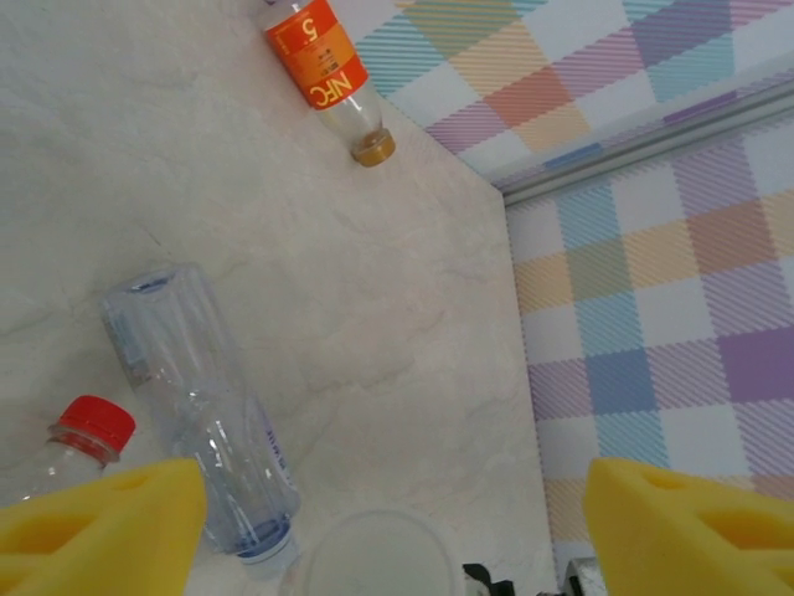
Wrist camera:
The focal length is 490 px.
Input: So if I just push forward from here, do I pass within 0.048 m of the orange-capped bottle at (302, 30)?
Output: no
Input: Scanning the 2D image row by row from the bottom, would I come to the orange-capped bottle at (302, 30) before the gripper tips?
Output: no
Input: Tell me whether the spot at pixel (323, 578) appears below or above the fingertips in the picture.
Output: below
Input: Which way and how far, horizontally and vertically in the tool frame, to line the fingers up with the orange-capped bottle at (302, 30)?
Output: left by 0.070 m and up by 0.096 m
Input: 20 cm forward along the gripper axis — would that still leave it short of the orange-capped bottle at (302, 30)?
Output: yes
